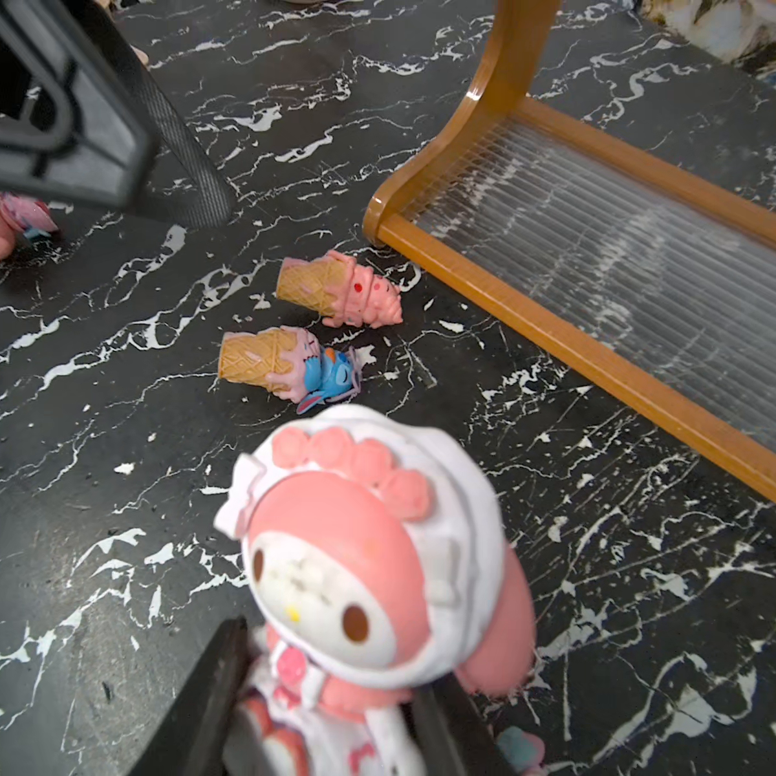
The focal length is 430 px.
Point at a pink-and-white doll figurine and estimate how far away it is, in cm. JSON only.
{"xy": [362, 515], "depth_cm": 6.8}
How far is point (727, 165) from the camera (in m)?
0.34
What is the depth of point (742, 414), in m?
0.24
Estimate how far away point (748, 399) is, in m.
0.25
